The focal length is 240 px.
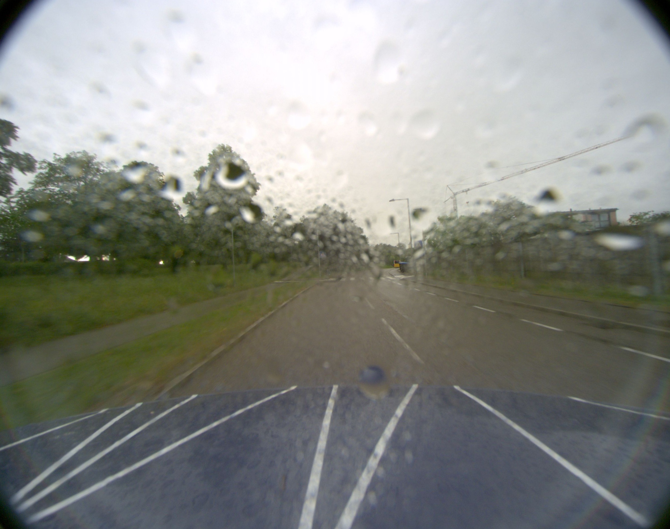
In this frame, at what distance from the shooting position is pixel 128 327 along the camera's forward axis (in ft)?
23.5

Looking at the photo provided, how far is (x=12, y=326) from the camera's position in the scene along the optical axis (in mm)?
5175

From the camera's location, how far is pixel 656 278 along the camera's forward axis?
7.09m

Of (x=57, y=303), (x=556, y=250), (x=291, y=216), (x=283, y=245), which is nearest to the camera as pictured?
(x=57, y=303)

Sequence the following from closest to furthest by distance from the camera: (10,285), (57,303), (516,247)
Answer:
(57,303)
(516,247)
(10,285)

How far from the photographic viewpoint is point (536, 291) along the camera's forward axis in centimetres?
1024

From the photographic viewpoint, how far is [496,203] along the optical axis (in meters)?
17.4

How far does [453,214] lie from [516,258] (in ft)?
55.8

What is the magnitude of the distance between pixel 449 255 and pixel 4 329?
73.7 feet

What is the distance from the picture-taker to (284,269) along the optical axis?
1404 inches

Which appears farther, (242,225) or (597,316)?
(242,225)

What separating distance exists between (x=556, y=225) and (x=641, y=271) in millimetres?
7506

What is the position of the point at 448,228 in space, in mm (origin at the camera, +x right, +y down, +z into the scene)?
(12683, -4367, 26644)

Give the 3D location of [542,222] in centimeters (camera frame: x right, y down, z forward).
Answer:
(1168, -255, 1330)

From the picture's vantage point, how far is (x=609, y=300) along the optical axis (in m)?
7.60

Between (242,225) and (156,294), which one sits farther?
(242,225)

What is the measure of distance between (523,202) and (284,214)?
182ft

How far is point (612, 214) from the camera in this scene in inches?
1190

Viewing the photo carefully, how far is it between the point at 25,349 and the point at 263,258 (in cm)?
4273

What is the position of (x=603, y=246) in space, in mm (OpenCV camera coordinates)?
(9615, -733, 8471)

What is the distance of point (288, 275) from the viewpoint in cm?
3287

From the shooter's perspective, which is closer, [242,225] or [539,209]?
[539,209]

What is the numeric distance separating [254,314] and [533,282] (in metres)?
12.7
